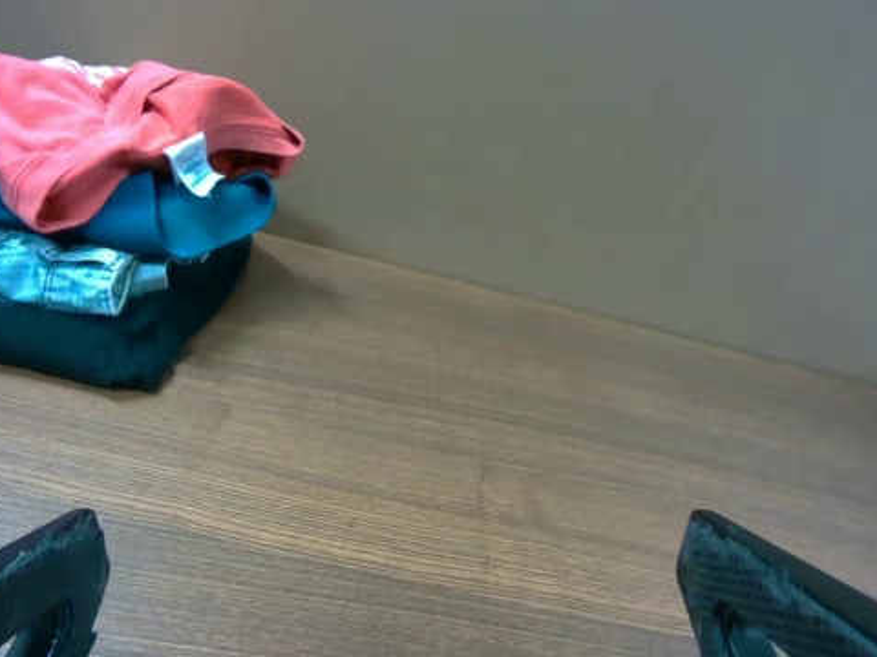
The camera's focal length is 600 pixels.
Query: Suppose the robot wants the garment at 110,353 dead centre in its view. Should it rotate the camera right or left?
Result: Left
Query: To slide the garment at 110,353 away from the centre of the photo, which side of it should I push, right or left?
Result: Right
